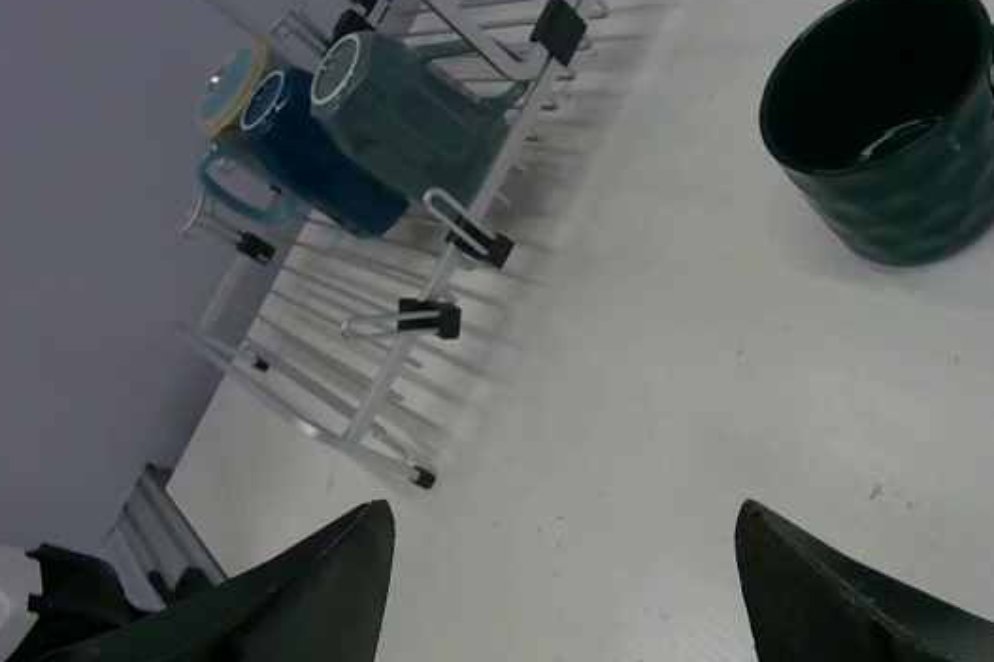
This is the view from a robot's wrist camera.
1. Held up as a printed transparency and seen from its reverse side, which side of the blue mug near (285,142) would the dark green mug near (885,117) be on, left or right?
left
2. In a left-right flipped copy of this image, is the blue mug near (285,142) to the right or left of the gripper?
right
